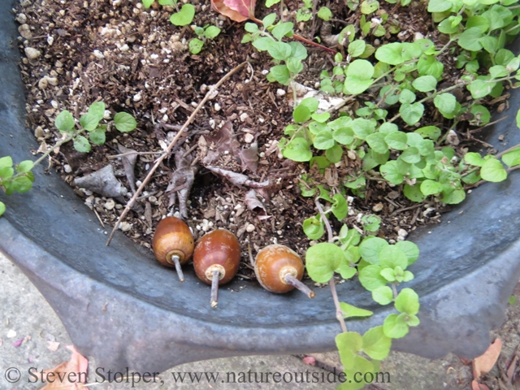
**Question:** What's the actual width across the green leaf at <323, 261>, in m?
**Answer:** about 0.015 meters

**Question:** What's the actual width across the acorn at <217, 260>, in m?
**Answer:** about 0.020 meters

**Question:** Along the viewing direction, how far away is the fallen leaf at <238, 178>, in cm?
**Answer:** about 24.9 centimeters

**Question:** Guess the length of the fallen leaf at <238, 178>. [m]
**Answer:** about 0.030 meters

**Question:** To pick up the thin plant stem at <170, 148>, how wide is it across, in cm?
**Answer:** about 0.2 centimeters

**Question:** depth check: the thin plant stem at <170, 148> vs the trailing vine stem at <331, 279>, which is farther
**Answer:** the thin plant stem

